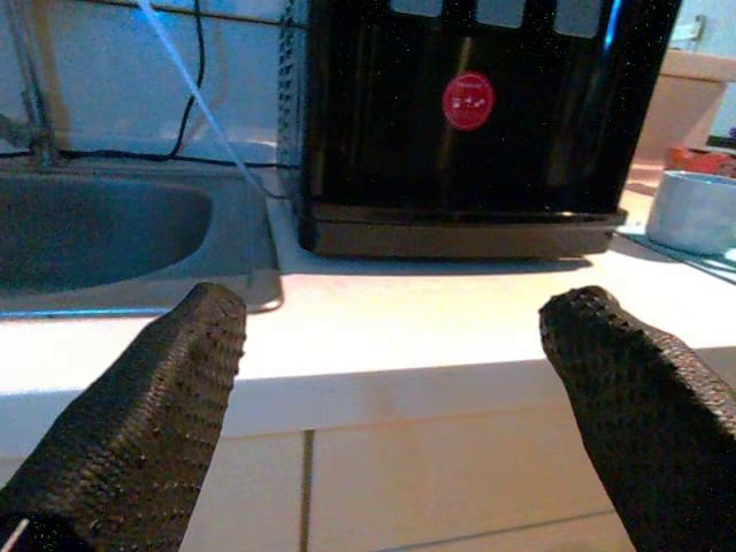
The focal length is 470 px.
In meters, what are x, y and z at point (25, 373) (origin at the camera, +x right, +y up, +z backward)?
(-0.157, -0.047, -0.210)

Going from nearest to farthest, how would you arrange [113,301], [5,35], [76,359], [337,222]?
1. [76,359]
2. [113,301]
3. [337,222]
4. [5,35]

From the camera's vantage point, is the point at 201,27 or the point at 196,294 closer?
the point at 196,294

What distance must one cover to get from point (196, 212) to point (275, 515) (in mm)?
384

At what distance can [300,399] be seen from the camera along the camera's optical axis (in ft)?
0.763

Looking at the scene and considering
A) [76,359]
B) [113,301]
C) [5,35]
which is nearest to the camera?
[76,359]

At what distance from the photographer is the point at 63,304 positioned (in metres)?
0.266

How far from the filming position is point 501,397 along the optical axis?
26.6 centimetres

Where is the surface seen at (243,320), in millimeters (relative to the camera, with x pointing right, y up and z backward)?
(-26, -10, -96)

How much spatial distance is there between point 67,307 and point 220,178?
36.8 cm

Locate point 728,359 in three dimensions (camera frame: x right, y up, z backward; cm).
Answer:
(24.5, -6.1, -30.9)

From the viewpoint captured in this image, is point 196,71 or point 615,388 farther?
point 196,71

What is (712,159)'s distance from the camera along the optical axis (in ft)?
2.459

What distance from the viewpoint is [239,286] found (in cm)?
30.7

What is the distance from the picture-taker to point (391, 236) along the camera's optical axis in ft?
1.166

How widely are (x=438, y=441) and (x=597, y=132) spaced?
298 mm

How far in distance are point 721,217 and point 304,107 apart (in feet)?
1.389

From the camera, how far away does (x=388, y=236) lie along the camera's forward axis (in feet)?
1.165

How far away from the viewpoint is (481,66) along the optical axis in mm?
378

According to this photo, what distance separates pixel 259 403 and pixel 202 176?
1.489 ft

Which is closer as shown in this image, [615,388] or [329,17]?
[615,388]

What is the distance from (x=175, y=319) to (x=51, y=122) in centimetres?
65.3

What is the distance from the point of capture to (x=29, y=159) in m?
0.603
